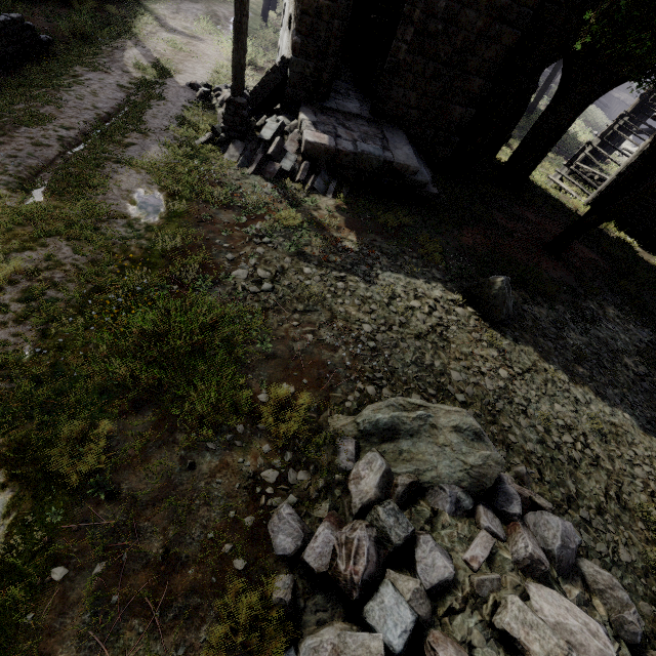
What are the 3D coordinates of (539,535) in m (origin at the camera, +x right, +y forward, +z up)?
(2.59, 4.01, -2.54)

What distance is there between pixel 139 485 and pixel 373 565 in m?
2.60

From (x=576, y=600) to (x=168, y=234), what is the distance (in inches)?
317

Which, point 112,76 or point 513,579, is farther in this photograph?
point 112,76

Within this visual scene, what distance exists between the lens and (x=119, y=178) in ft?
22.2

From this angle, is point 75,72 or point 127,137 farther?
point 75,72

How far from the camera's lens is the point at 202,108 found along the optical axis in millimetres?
10008

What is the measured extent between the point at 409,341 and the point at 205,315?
12.1ft

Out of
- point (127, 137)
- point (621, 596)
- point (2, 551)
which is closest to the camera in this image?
point (2, 551)

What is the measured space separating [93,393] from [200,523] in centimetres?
205

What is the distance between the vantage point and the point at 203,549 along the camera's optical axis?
3379 mm

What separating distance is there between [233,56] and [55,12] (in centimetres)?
969

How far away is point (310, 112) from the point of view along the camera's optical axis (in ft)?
31.6

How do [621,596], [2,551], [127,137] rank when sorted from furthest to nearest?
[127,137]
[621,596]
[2,551]

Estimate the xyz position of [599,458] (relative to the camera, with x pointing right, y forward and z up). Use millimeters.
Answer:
(4885, 5910, -2355)

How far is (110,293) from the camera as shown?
4.86m

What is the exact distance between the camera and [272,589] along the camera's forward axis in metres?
3.25

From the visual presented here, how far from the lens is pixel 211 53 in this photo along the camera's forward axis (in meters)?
13.4

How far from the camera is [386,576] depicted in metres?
3.33

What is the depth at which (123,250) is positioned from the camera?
221 inches

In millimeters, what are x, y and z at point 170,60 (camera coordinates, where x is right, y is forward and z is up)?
(-5464, 11391, 9273)

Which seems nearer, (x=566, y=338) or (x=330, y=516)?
(x=330, y=516)

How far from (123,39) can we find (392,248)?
1266cm
